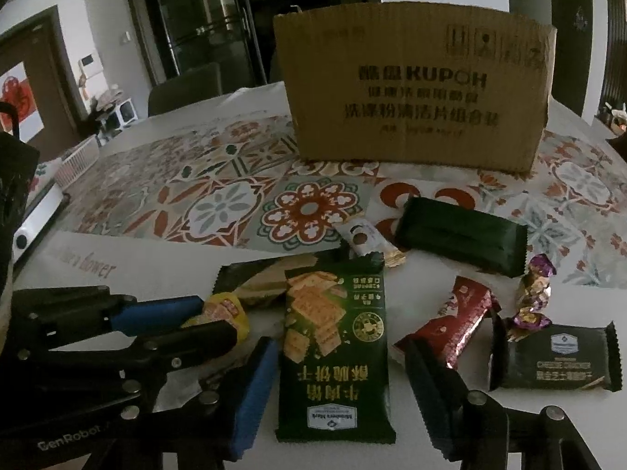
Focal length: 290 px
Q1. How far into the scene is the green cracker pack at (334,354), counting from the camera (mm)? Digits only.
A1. 117

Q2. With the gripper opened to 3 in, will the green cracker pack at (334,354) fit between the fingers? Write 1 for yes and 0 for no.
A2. 1

